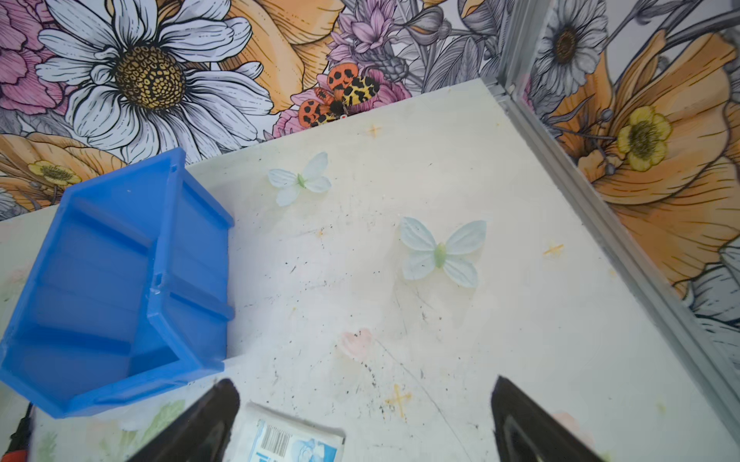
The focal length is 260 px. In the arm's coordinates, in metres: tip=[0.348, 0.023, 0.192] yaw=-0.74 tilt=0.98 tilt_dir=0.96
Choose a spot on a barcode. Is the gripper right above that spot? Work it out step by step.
Barcode: at (276, 441)
Going straight down, the gripper lands at: (397, 392)
Error right in the image ≈ -0.119 m
Error up in the image ≈ -0.039 m
Image right, in the arm's axes = (cos(yaw), sin(yaw)) = (cos(-0.74), sin(-0.74)) = (0.738, -0.674)
Image up, in the arm's axes = (-sin(yaw), cos(yaw)) = (0.674, 0.738)
Move = error right × image right + error up × image up = -0.119 × (0.738, -0.674) + (-0.039) × (0.674, 0.738) = (-0.114, 0.051) m
Goal = tip + move = (0.348, 0.023) + (-0.114, 0.051) = (0.234, 0.074) m
Length of the move = √((-0.114)² + 0.051²) = 0.125 m
Lined up (within 0.02 m)? 0.125 ≥ 0.02, so no
